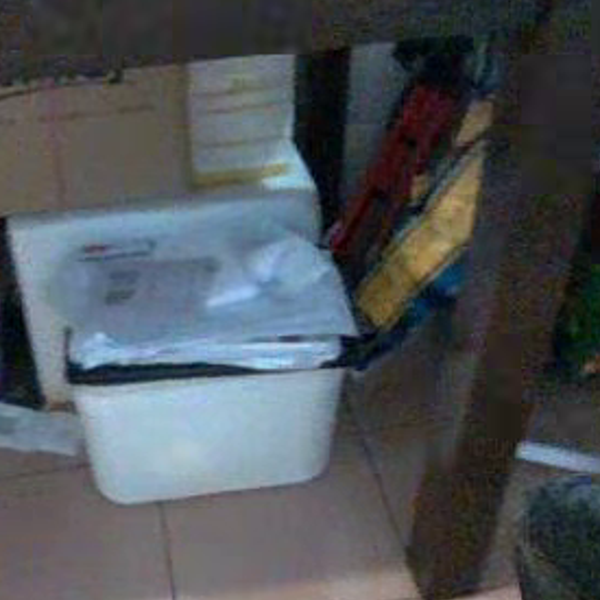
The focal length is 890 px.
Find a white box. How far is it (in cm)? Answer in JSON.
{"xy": [164, 439], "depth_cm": 99.5}
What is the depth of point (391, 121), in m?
1.231
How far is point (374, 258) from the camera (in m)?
1.098
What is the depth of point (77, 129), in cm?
99.6
